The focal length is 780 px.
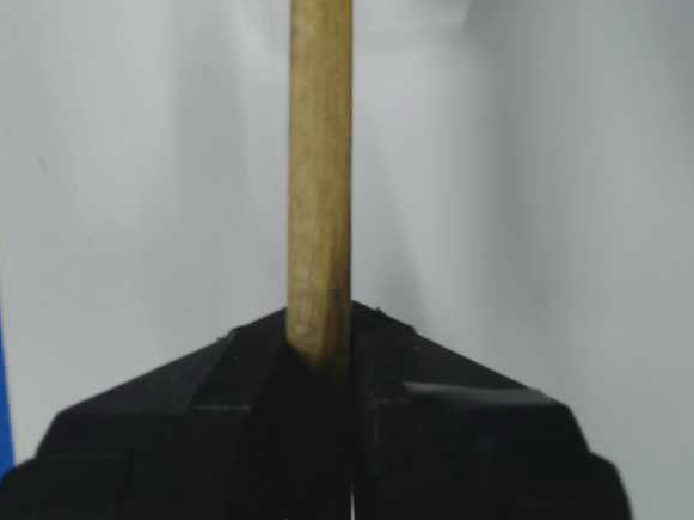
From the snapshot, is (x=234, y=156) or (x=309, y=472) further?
(x=234, y=156)

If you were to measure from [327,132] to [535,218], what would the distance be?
11.7cm

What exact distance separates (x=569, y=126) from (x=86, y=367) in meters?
0.158

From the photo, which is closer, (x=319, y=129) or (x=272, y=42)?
(x=319, y=129)

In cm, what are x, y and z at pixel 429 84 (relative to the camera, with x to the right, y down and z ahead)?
(2.5, -5.3, 23.8)

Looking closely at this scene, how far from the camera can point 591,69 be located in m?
0.241

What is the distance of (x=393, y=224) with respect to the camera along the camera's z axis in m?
0.227

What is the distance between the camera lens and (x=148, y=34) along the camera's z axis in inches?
9.53

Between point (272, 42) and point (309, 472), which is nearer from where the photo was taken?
point (309, 472)

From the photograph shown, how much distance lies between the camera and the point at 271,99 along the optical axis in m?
0.237

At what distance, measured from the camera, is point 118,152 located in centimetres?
23.2

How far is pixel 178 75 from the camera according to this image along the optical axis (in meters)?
0.238

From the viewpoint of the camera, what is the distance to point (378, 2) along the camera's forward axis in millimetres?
243

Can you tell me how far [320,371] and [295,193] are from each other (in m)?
0.029

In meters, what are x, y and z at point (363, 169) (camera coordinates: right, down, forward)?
(0.005, -0.027, 0.231)

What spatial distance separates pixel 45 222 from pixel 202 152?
0.166 feet

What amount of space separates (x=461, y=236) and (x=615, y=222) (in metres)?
0.045

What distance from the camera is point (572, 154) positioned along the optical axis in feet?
0.766

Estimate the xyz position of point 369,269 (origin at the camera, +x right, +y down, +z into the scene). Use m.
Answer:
(0.007, 0.003, 0.223)

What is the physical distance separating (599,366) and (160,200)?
135 mm

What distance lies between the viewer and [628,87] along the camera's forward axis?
0.239 metres
